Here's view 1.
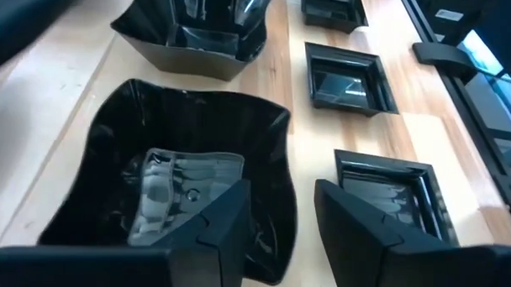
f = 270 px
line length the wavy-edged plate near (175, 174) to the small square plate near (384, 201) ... 11.7 cm
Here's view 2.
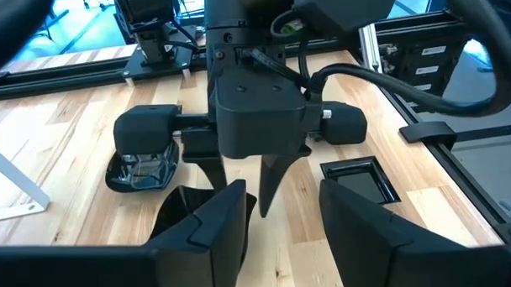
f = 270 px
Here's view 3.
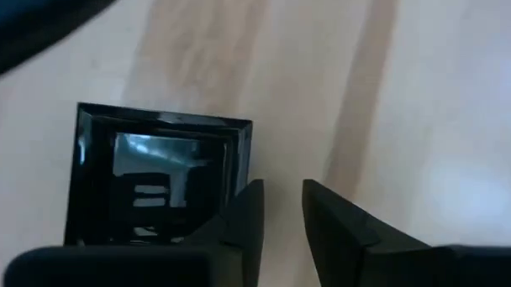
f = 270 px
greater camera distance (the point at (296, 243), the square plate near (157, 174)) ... the point at (296, 243)
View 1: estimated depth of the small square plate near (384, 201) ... 15.4 cm
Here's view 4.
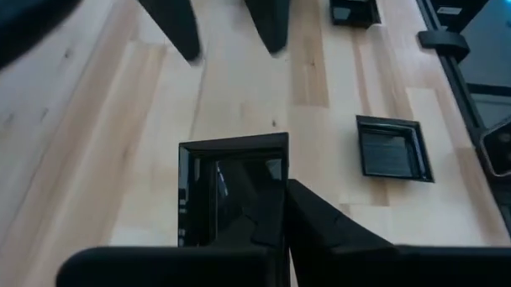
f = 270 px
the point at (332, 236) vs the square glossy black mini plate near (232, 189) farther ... the square glossy black mini plate near (232, 189)
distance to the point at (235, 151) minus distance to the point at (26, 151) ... -11.7 cm
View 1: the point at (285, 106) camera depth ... 19.0 cm
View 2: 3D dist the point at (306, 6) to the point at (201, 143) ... 12.0 cm
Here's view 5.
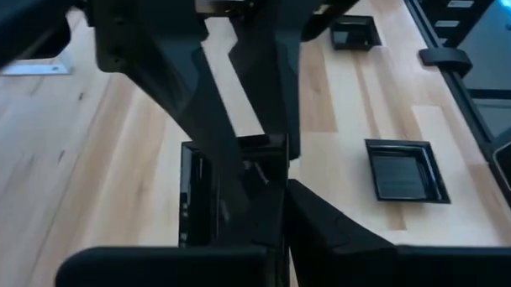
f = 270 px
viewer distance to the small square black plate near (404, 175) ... 24.8 cm
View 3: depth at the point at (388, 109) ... 12.3 cm
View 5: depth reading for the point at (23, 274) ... 20.6 cm
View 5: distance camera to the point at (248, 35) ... 13.6 cm
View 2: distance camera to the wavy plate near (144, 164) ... 32.2 cm
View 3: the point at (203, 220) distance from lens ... 9.7 cm
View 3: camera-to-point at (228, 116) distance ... 11.8 cm
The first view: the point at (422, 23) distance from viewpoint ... 29.9 cm
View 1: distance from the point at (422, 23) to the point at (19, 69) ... 36.7 cm
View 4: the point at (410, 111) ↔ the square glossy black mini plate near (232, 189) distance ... 24.2 cm
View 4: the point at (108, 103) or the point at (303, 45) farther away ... the point at (303, 45)
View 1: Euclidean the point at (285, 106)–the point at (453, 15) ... 47.8 cm
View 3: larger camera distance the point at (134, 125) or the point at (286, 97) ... the point at (286, 97)
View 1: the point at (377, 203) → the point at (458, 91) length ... 16.0 cm
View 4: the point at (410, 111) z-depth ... 28.0 cm
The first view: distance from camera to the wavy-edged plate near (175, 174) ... 13.6 cm
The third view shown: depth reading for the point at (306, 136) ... 12.1 cm
